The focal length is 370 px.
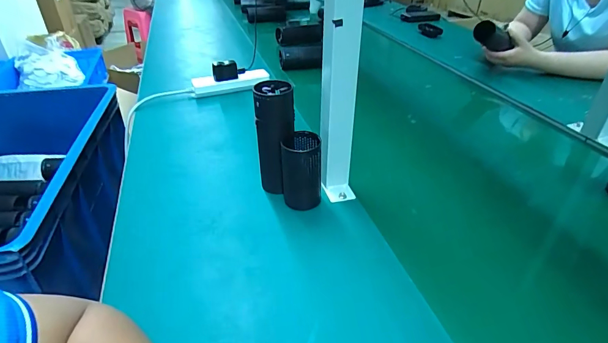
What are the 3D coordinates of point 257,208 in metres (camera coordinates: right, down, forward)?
(-0.069, 0.054, 0.544)

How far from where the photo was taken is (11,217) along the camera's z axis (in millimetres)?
776

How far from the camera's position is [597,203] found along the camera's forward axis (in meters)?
0.62

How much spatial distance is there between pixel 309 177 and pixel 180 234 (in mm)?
191

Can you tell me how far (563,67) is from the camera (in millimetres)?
960

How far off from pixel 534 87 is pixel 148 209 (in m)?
1.07

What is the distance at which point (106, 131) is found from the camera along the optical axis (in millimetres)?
833

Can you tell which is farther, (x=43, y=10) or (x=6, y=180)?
(x=43, y=10)

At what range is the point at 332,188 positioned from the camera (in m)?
0.57

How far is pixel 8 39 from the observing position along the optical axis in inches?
64.74

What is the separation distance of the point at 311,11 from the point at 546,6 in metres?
0.98

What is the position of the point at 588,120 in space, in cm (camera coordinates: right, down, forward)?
(55.0, -9.7, 71.5)

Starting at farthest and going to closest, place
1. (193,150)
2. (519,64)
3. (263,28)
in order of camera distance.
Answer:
(263,28), (519,64), (193,150)

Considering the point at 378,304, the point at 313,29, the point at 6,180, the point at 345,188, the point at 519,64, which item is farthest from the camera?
the point at 313,29

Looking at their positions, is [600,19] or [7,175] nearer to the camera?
[7,175]

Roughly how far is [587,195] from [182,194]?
682 millimetres

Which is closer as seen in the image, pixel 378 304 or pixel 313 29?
pixel 378 304

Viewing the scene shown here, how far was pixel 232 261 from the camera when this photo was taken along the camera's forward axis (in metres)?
0.45

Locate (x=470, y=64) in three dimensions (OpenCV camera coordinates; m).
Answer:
(0.487, -0.313, 1.087)

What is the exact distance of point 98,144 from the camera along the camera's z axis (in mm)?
770

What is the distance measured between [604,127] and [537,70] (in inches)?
15.11

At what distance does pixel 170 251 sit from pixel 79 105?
2.014ft

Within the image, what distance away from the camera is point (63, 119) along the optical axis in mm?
911
